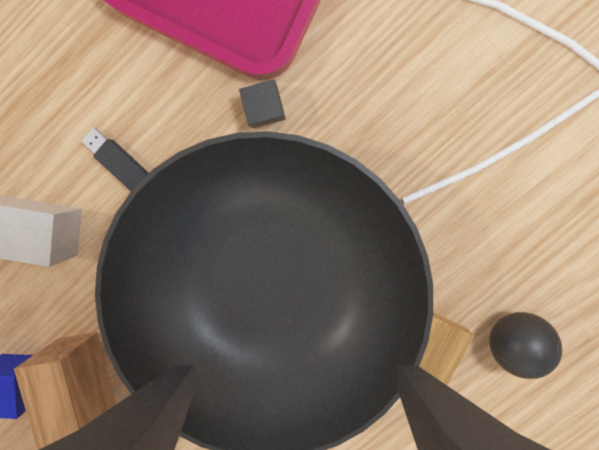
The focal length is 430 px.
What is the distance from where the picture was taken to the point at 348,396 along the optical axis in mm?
261

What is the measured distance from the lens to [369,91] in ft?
0.879

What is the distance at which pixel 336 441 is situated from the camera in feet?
0.802

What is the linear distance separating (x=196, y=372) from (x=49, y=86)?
0.205 meters

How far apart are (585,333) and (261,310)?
21.4 cm

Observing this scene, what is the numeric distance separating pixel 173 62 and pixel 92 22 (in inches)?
2.18

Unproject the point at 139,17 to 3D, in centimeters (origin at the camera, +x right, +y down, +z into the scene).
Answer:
(-9.3, -12.1, 24.8)

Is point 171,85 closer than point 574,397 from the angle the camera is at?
Yes

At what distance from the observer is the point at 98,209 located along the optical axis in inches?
11.15

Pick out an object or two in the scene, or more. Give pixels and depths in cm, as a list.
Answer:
- bowl (266, 292): 28.4 cm
- USB stick (114, 159): 26.9 cm
- ball (526, 345): 25.0 cm
- block (262, 104): 24.9 cm

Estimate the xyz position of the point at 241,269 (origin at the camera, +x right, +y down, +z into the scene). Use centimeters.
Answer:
(-3.8, 2.9, 28.2)

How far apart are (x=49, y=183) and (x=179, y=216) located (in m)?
0.096

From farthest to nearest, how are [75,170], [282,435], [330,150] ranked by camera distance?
[75,170], [282,435], [330,150]

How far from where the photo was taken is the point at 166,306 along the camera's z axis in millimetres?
273

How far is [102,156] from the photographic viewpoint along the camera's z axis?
26.9cm

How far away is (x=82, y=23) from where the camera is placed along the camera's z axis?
0.266m

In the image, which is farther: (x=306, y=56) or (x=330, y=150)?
(x=306, y=56)

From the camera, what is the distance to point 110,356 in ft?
0.790
